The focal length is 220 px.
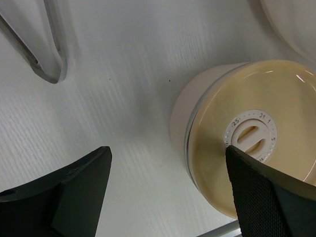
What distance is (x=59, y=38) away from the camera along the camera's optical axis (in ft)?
0.60

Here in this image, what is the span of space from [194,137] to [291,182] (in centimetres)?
6.7

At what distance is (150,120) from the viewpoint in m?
0.21

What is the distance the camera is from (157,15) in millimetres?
191

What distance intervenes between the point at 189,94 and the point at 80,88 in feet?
0.31

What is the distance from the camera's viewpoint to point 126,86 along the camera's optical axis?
0.652 feet

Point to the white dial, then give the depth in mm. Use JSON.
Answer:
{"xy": [248, 136], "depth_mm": 153}

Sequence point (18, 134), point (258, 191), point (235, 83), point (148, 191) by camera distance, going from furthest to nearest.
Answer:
point (148, 191) > point (18, 134) > point (235, 83) > point (258, 191)

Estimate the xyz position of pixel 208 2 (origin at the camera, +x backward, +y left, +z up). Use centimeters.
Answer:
(-19.5, -4.5, 10.2)

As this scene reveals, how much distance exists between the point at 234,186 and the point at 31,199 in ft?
0.34

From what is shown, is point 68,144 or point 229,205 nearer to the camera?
point 229,205

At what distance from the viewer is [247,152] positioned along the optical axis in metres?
0.16

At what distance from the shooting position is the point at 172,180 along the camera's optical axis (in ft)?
0.74

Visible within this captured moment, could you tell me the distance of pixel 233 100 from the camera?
0.475 ft

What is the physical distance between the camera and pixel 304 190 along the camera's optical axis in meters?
0.07

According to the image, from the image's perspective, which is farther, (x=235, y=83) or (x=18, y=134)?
(x=18, y=134)

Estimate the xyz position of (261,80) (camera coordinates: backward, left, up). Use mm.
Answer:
(-145, -68, 25)

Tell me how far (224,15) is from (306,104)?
105 mm
